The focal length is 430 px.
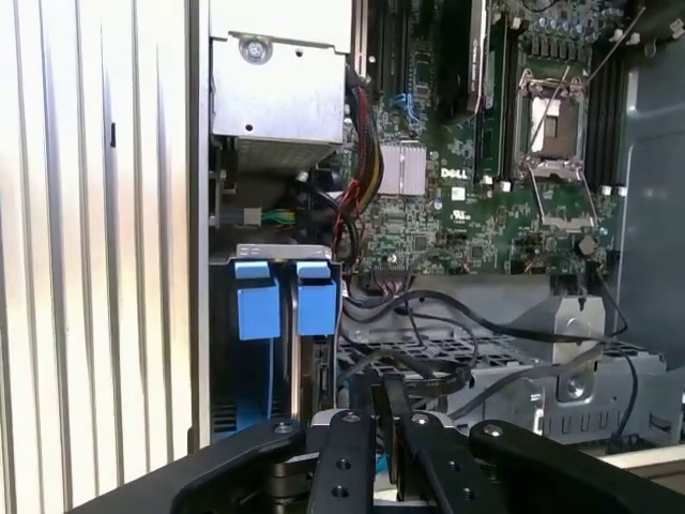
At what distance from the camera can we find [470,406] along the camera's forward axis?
30.5 centimetres

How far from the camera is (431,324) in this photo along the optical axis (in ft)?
1.34

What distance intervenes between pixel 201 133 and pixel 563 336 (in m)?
0.29

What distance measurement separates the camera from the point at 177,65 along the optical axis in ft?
1.11

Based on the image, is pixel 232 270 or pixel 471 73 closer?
pixel 232 270

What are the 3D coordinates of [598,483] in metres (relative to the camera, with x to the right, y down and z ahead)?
(0.054, 0.047, 0.088)

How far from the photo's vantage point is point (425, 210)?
1.244 ft

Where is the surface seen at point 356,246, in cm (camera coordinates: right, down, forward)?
(1.3, -1.3, 35.9)

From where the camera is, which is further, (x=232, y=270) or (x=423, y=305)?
(x=423, y=305)

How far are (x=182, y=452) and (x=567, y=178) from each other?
1.440 ft

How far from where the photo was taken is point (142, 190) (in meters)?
0.34

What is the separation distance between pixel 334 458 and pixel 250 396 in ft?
0.75

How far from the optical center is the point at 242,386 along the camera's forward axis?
330 millimetres

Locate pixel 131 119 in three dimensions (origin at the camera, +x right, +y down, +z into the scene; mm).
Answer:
(-168, -114, 334)

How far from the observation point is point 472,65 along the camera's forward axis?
0.31 meters

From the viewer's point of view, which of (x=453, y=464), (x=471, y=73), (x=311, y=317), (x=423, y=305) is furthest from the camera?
(x=423, y=305)

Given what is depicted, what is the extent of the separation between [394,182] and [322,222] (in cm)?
9.4

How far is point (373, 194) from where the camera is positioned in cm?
30.4

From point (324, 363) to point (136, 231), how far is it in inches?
8.27

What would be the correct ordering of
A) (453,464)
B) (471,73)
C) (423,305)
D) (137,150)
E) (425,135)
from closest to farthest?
1. (453,464)
2. (471,73)
3. (137,150)
4. (425,135)
5. (423,305)

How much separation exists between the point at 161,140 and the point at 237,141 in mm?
170

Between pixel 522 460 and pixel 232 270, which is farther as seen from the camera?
pixel 232 270

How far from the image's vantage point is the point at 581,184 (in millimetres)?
421
